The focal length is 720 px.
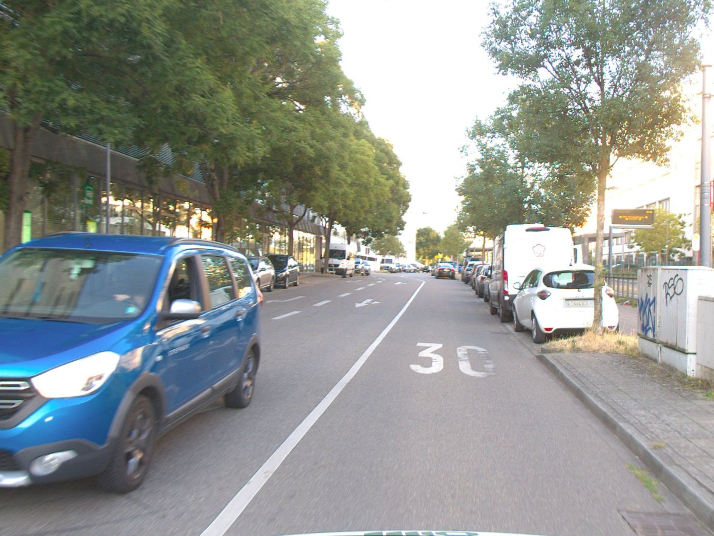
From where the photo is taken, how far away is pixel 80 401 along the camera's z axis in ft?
14.4

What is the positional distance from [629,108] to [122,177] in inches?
782

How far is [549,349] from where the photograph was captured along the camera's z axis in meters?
13.2

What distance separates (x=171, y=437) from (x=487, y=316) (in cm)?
1877

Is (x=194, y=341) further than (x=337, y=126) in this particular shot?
No

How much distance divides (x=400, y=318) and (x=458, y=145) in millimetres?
7971

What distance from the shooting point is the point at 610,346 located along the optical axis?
12487 millimetres

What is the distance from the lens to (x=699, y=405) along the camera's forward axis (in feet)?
25.7

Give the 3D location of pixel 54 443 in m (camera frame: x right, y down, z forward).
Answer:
(-1.71, 0.94, 4.15)

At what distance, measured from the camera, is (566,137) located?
12919 mm

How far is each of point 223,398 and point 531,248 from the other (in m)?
13.9

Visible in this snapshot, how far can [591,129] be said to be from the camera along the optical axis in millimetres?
12407

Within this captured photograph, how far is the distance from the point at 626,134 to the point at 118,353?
10087 millimetres

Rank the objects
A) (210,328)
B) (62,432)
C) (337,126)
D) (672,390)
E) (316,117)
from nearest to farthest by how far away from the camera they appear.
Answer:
(62,432) → (210,328) → (672,390) → (316,117) → (337,126)

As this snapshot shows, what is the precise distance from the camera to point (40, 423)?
4156 millimetres

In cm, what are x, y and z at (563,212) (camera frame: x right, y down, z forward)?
(694, -178, 2391)

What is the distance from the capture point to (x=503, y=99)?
45.5ft

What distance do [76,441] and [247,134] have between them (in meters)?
10.3

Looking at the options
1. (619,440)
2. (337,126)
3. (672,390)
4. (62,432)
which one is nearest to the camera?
(62,432)

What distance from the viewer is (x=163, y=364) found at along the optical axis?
16.9 ft

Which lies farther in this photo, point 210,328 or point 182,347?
point 210,328

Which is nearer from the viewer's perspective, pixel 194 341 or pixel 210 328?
pixel 194 341

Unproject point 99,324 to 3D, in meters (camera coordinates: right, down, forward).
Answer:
(-1.78, 0.37, 5.06)
